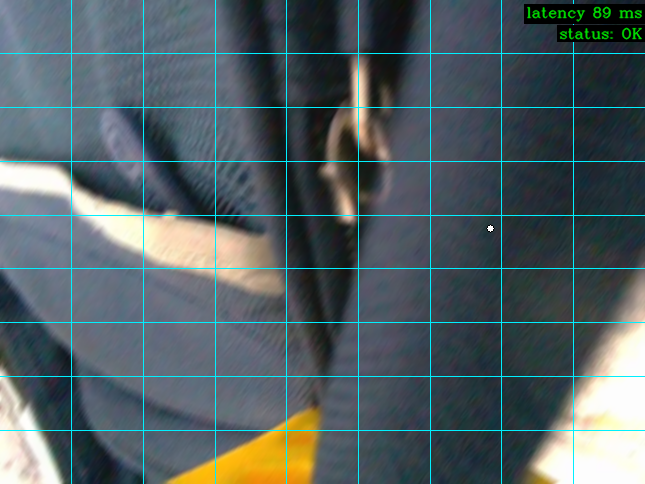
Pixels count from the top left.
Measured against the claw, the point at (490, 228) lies right.
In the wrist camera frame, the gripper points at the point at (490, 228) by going up.
